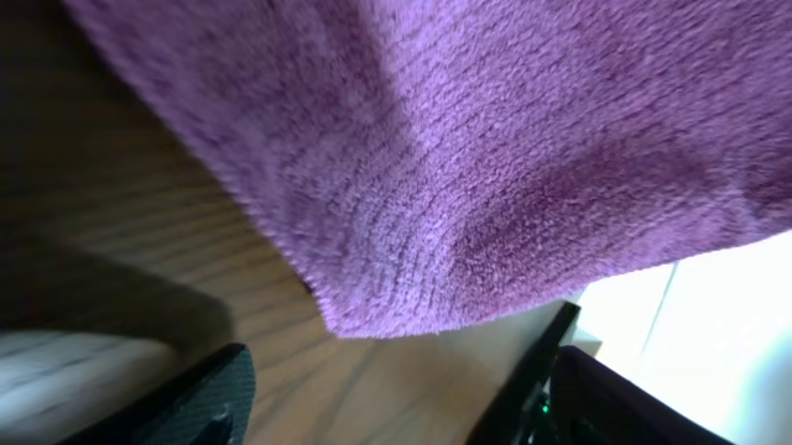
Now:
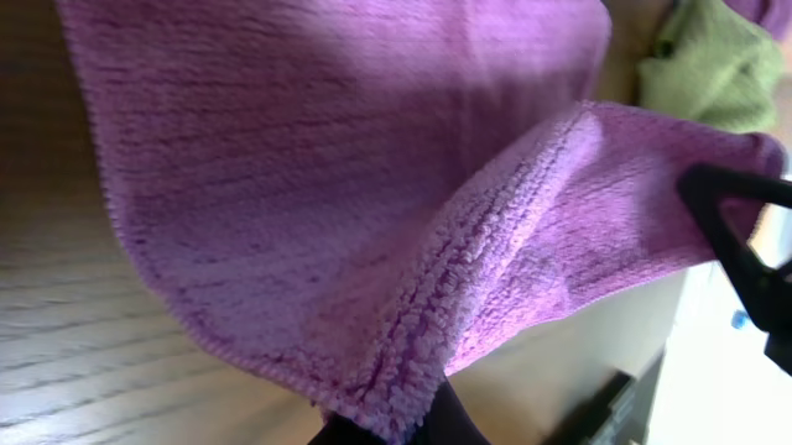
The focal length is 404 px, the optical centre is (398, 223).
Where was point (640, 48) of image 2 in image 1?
out of view
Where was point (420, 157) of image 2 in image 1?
[331, 90]
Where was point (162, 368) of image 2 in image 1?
out of view
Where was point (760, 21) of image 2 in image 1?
out of view
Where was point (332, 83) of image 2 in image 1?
out of view
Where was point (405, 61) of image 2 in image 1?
out of view
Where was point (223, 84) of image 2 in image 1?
out of view
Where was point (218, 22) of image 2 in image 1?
out of view
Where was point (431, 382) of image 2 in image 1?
on the gripper
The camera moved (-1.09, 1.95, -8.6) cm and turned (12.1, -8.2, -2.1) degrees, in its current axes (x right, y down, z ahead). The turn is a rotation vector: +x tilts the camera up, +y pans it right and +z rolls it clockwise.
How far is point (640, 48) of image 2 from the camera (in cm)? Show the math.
Same point in image 1: out of view, so can't triangulate
Depth: about 36.9 cm
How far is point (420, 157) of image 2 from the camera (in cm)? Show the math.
Same point in image 1: (331, 90)
Lens distortion: small
Without the rotation = (331, 90) rotated by (-12.1, 8.2, 2.1) degrees = (394, 180)
Disparity in x = 394 - 420 = -26 px
Pixels from centre = 394 - 398 = -4 px
Depth = (focal length * move right - pixels from centre * move ahead) / disparity = (404 * (-1.09) - (-4) * (-8.6)) / (-26) = (-440.36 - 34.4) / (-26) = -474.76 / (-26) = 18.3 cm
